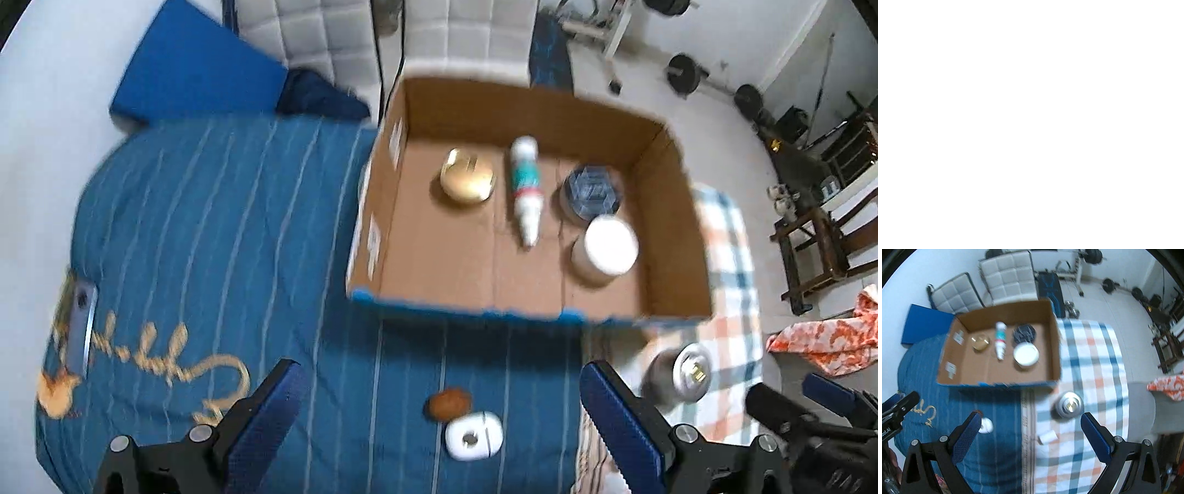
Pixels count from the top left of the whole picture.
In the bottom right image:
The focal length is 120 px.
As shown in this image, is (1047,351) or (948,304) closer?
(1047,351)

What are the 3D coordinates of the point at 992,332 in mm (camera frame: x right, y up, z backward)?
(-153, 147, -422)

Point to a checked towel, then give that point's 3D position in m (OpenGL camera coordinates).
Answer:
(1090, 355), at (0.189, 0.055, -0.366)

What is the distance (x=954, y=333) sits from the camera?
1.132 feet

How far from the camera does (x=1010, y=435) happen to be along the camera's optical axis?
12.37 inches

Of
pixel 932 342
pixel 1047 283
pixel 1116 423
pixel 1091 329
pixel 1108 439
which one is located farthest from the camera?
pixel 1047 283

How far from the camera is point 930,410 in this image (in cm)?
35.5

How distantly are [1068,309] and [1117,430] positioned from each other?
1.377 metres

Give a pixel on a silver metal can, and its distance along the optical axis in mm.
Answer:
(1069, 405), 285 mm

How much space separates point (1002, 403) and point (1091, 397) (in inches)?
10.60

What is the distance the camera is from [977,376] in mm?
375

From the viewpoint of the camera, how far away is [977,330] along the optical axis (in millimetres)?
433

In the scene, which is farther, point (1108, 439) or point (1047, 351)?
point (1047, 351)

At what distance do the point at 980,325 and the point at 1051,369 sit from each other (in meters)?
0.313

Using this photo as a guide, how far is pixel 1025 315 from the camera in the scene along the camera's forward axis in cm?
37.8

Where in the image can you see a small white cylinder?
(1048, 436)

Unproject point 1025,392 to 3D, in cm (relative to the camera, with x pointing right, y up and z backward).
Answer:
(-2.1, -6.1, -35.0)

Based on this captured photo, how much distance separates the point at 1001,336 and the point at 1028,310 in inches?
4.93

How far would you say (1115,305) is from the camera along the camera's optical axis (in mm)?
1372

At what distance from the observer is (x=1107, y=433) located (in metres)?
0.067
